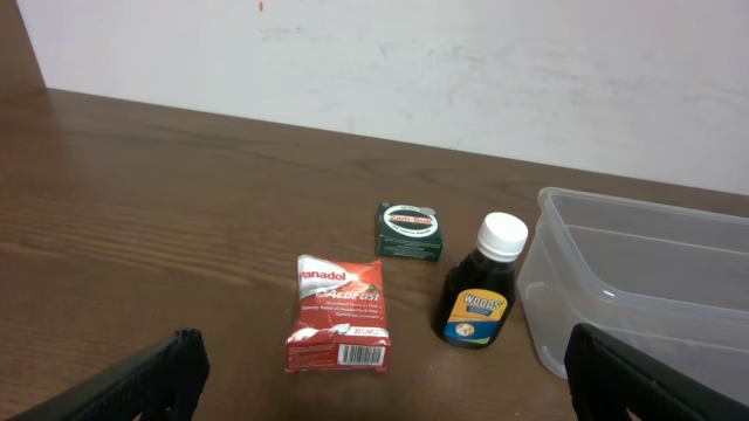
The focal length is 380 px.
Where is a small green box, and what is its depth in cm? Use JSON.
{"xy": [410, 233], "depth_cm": 37.0}
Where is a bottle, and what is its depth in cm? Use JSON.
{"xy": [476, 299], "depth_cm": 26.6}
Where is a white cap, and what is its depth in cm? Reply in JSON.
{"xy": [503, 233], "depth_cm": 23.9}
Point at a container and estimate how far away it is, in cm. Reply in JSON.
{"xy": [636, 268], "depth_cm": 36.2}
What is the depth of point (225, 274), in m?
0.33
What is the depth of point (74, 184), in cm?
40.7
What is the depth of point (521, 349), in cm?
30.4
